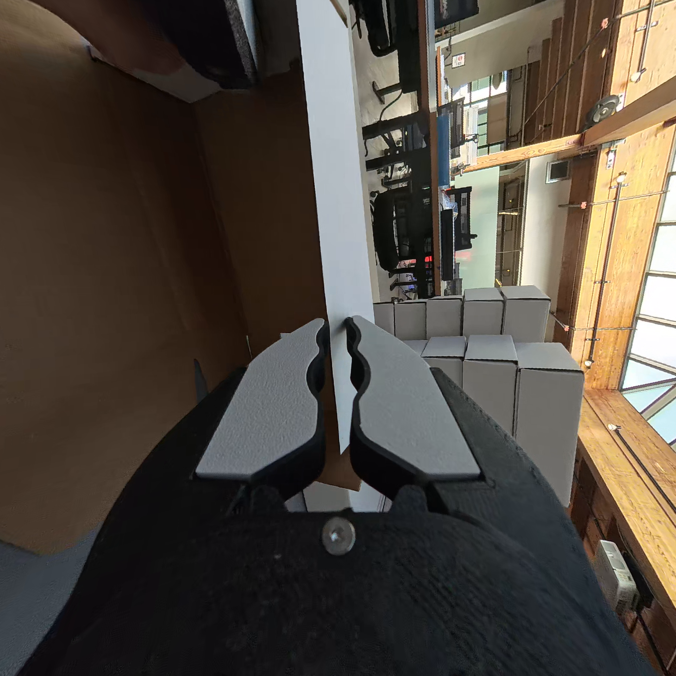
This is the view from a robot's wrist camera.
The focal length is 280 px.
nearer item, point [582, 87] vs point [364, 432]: point [364, 432]
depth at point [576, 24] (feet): 16
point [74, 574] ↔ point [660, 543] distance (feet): 18
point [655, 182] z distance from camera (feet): 15
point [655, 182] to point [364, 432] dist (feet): 24
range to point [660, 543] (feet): 11
